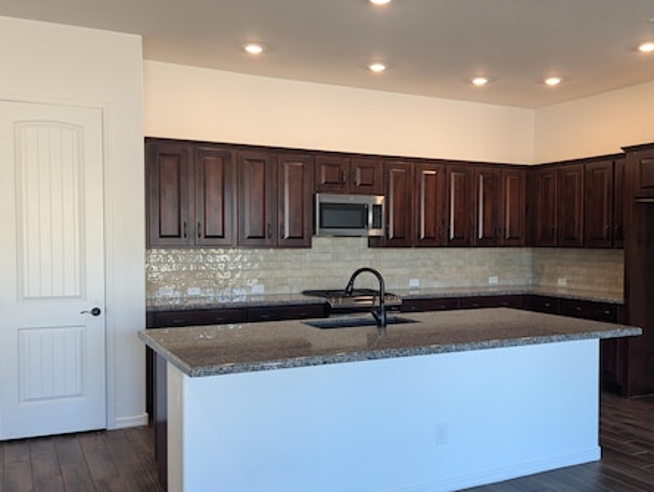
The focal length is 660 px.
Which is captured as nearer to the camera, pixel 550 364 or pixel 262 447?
pixel 262 447

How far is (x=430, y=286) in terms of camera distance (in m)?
7.18

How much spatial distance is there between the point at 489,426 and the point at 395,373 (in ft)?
2.52

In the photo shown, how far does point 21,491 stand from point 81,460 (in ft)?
1.80

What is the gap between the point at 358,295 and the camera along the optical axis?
6.06m

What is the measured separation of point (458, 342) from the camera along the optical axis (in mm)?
3456

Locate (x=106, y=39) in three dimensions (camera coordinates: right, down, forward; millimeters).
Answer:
(-1637, -1543, 5073)

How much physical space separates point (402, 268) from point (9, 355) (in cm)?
383

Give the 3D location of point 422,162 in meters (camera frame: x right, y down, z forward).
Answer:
(0.98, -0.85, 6.72)

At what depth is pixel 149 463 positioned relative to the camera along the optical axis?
430 centimetres

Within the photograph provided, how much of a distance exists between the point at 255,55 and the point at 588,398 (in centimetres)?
376

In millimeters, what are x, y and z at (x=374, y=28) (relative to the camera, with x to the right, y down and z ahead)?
(352, -1574, 4794)

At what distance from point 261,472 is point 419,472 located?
95 centimetres

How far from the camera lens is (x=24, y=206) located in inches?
192

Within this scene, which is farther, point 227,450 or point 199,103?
point 199,103

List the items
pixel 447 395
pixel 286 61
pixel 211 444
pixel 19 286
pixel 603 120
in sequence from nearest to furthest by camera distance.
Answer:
pixel 211 444 → pixel 447 395 → pixel 19 286 → pixel 286 61 → pixel 603 120

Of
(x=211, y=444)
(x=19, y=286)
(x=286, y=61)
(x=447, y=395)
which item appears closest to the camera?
(x=211, y=444)

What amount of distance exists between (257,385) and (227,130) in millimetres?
3526

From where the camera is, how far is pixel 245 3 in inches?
172

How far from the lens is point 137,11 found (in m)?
4.57

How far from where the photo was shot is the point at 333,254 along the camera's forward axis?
6636 mm

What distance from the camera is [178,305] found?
17.9 ft
